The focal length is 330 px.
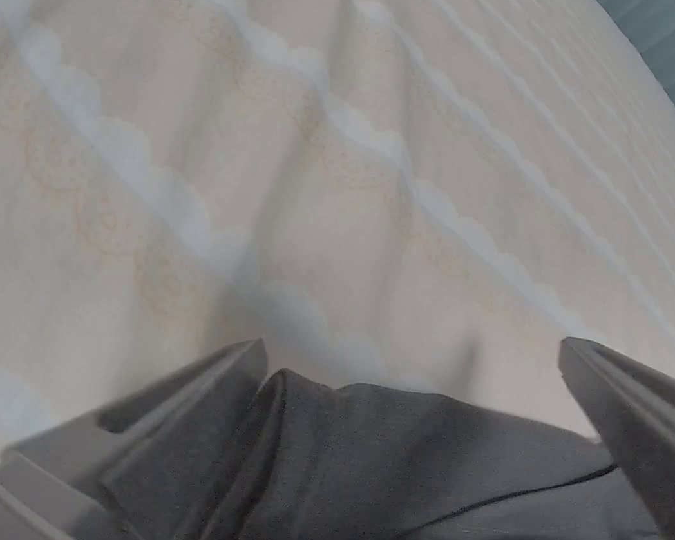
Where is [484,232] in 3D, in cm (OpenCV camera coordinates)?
(7.1, -1.6, 15.3)

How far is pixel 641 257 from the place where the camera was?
0.226m

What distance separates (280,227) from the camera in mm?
116

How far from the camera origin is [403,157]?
0.468 ft

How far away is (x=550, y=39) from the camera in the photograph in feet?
0.872

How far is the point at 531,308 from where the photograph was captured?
0.155 metres

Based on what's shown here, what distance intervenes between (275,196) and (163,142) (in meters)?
0.043

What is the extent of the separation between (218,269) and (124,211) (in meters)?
0.034

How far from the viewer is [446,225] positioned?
0.145 m

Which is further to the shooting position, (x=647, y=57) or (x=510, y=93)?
(x=647, y=57)

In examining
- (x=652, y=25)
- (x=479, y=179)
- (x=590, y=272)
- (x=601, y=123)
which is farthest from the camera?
(x=652, y=25)

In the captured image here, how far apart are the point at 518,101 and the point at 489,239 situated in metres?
0.128

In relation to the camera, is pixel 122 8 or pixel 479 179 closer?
pixel 122 8

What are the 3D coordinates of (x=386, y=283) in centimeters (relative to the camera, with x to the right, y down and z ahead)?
(1.8, 0.5, 12.7)

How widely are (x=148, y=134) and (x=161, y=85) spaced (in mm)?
21

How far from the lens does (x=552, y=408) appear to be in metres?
0.146

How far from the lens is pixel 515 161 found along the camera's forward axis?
17.8cm

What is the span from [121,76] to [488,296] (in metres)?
0.176

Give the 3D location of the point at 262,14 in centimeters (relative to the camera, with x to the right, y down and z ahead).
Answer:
(-4.0, -11.3, 12.6)

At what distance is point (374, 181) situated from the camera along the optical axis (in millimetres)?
134

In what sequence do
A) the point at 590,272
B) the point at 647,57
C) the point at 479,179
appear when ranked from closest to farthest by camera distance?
1. the point at 479,179
2. the point at 590,272
3. the point at 647,57

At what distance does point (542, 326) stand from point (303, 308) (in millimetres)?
124
